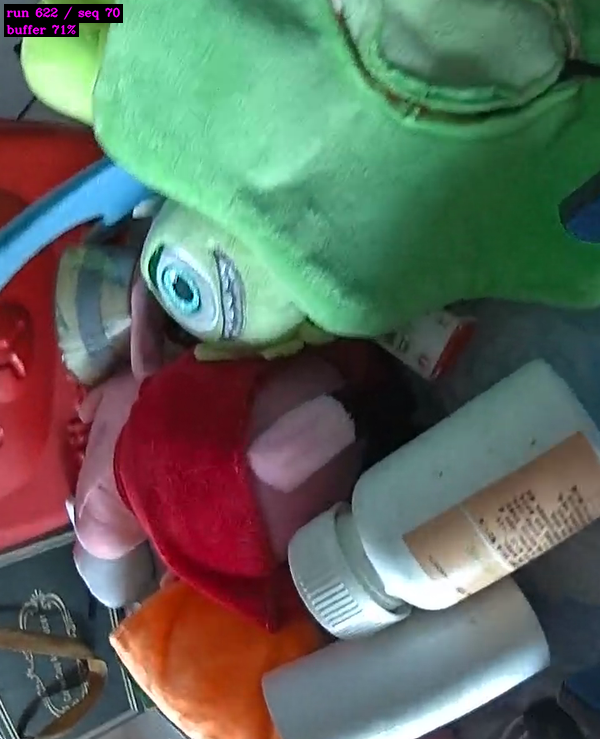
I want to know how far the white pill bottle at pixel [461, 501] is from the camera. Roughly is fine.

The white pill bottle at pixel [461, 501] sits 13 centimeters from the camera.

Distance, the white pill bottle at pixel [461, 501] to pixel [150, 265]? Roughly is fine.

The 3D distance between the white pill bottle at pixel [461, 501] and pixel [150, 265] comes to 13 centimeters.

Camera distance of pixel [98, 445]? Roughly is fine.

By my estimate, pixel [98, 445] is 24 centimeters from the camera.

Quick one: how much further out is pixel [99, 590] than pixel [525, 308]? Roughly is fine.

Relative to pixel [525, 308], pixel [99, 590] is further back by 17 centimeters.

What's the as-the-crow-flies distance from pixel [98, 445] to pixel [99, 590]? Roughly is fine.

A straight line from pixel [98, 445] to pixel [99, 590] would be 16 centimeters long.

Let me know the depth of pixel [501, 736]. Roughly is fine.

Pixel [501, 736] appears at a camera distance of 18 centimeters.

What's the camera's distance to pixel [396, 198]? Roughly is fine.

In camera coordinates, pixel [396, 198] has a depth of 15 centimeters.

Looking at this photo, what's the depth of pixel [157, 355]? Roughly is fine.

Pixel [157, 355] lies at roughly 21 centimeters from the camera.

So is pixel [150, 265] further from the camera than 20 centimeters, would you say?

No

